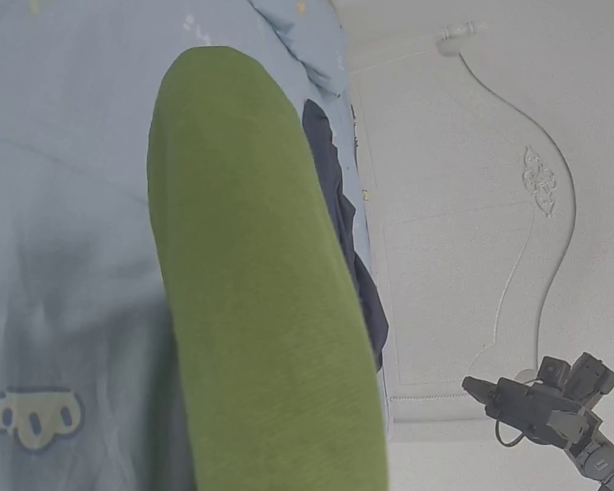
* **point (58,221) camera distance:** 6.3 inches
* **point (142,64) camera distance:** 9.9 inches
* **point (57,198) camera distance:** 6.4 inches
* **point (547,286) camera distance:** 29.2 inches
